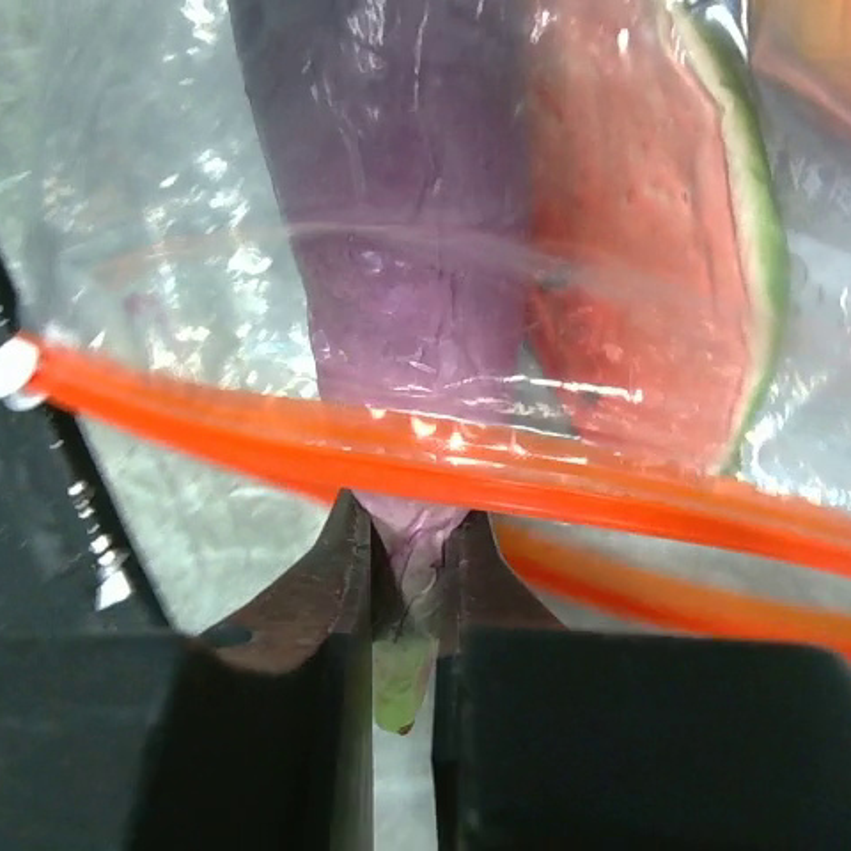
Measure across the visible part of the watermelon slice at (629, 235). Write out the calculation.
Actual size: about 5.2 cm
Opposite edges: (534, 235), (784, 235)
Apparent size = 784 - 534 = 250 px
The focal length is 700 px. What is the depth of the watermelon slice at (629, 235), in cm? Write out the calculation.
Depth = focal length * actual size / apparent size = 700 * 5.2 / 250 = 14.6 cm
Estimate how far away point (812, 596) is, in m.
0.148
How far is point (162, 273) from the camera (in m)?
0.178
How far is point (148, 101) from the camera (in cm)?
17.9
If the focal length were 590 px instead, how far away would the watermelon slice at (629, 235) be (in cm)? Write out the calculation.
Depth = focal length * actual size / apparent size = 590 * 5.2 / 250 = 12.3 cm
